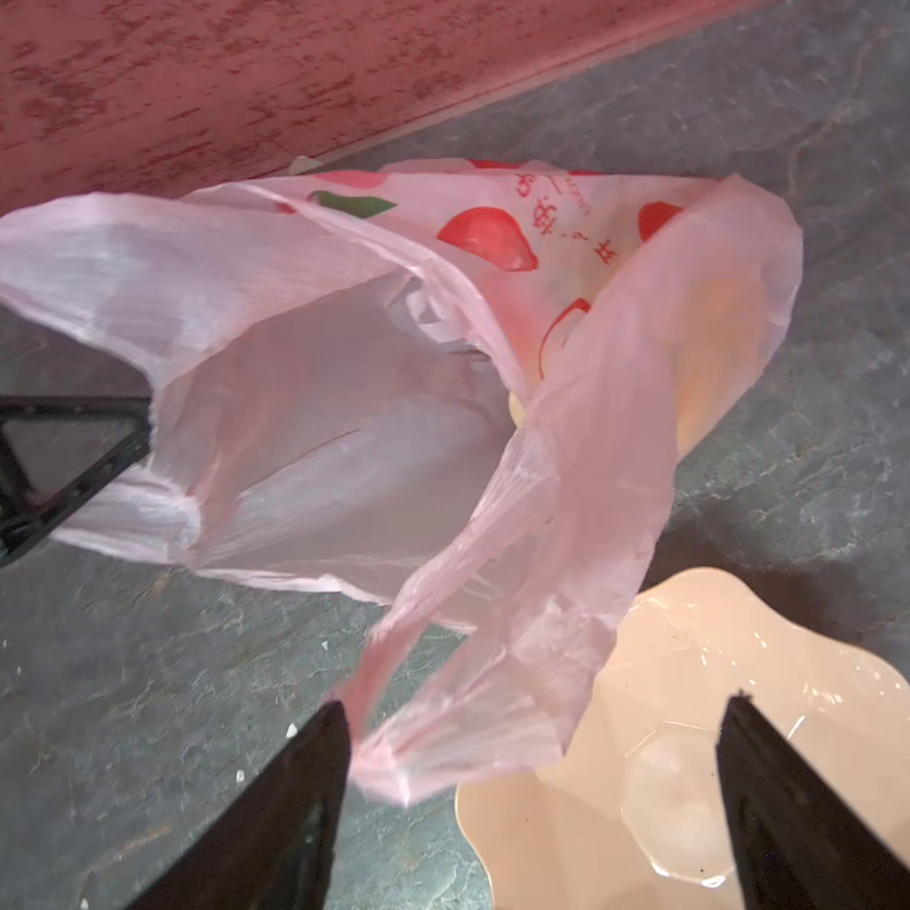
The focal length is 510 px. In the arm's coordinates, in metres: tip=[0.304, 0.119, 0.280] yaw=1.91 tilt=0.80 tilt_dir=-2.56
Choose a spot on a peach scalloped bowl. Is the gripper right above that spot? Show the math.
Peach scalloped bowl: pixel (605, 829)
Going straight down, the gripper lands at: (581, 680)
Error right in the image ≈ -0.015 m, ignoring height (the point only appears right of the landing spot because of the viewpoint)
Error up in the image ≈ -0.099 m
Image right, in the arm's axes = (cos(yaw), sin(yaw)) = (cos(1.91), sin(1.91)) = (-0.333, 0.943)
Image up, in the arm's axes = (-sin(yaw), cos(yaw)) = (-0.943, -0.333)
Move = error right * image right + error up * image up = -0.015 * (-0.333, 0.943) + (-0.099) * (-0.943, -0.333) = (0.098, 0.019) m
New position = tip + move = (0.304, 0.119) + (0.098, 0.019) = (0.402, 0.138) m
Length of the move = sqrt(0.098^2 + 0.019^2) = 0.100 m
Lined up (within 0.02 m)? 0.100 >= 0.02, so no
